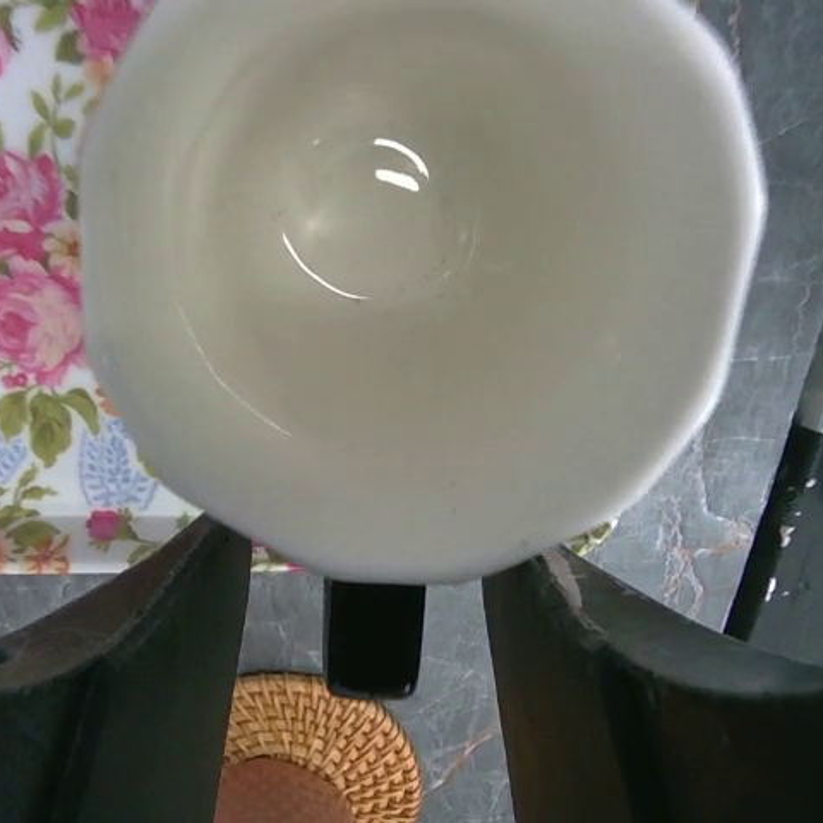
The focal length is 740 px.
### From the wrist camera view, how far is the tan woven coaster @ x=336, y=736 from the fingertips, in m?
about 0.132 meters

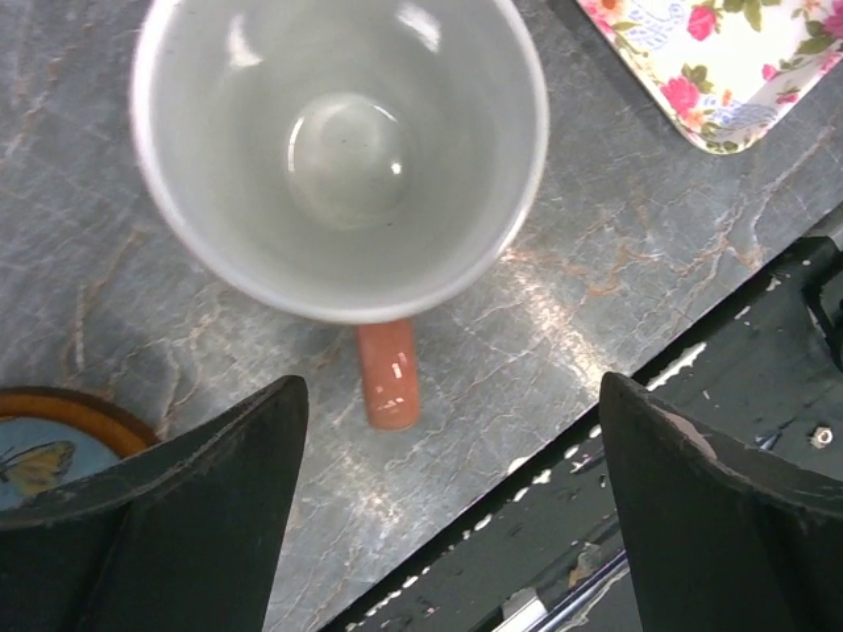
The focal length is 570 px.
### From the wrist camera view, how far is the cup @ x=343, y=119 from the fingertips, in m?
about 0.116 meters

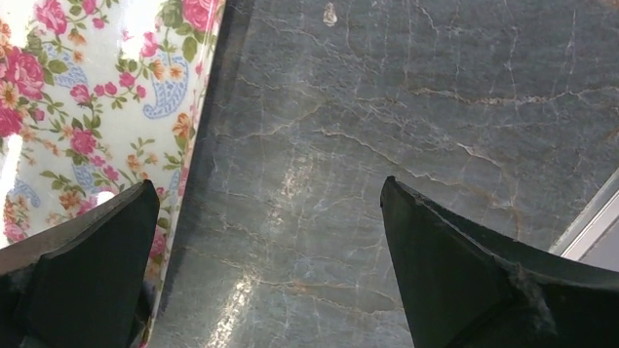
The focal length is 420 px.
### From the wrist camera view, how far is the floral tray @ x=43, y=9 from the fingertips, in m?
about 0.173 meters

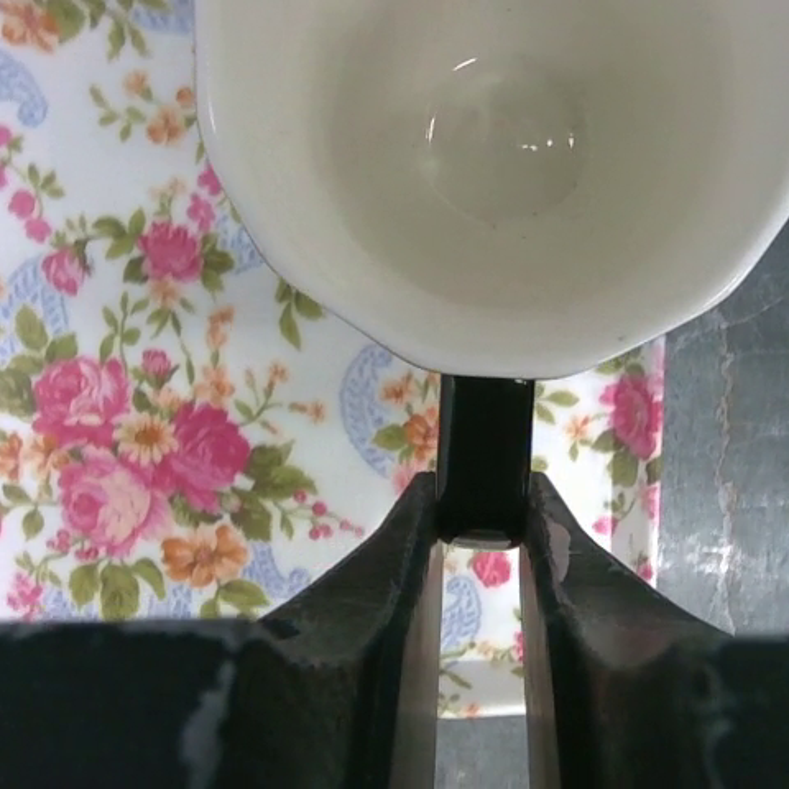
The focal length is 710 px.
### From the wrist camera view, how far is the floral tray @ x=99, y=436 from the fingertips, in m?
about 0.127 meters

